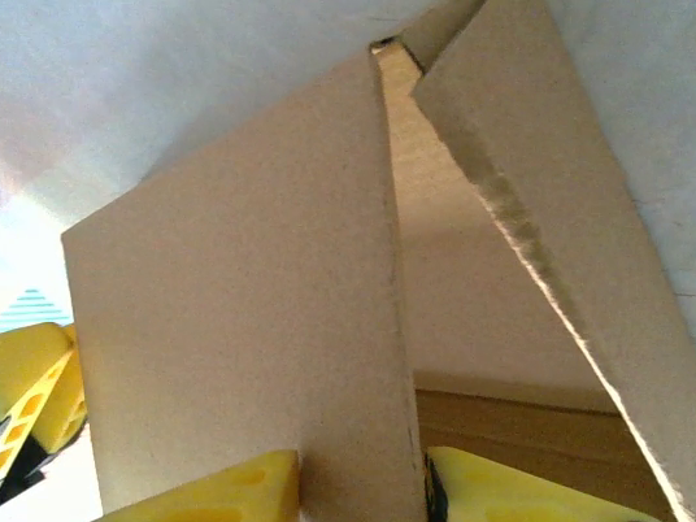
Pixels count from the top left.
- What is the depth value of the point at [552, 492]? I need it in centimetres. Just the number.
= 7
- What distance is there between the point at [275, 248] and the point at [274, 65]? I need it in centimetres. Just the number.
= 7
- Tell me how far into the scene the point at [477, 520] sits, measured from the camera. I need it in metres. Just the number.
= 0.06
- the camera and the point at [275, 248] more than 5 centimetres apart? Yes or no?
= Yes.
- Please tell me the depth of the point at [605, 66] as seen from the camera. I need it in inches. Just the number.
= 4
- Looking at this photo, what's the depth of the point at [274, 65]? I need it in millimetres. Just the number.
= 137
